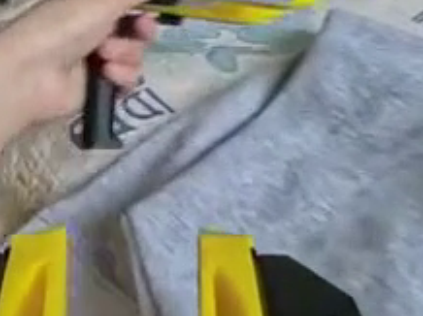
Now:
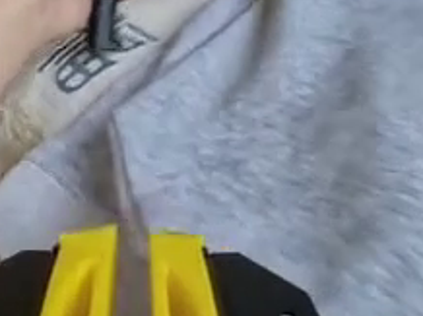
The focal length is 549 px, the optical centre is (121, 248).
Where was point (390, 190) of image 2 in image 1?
out of view
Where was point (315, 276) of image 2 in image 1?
out of view
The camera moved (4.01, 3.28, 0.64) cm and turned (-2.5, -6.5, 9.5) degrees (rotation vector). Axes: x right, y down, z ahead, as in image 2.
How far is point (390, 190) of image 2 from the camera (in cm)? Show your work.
In image 1: out of view, so can't triangulate
Estimated depth ≈ 19.9 cm
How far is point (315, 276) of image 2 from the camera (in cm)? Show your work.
In image 1: out of view, so can't triangulate
Estimated depth ≈ 19.4 cm
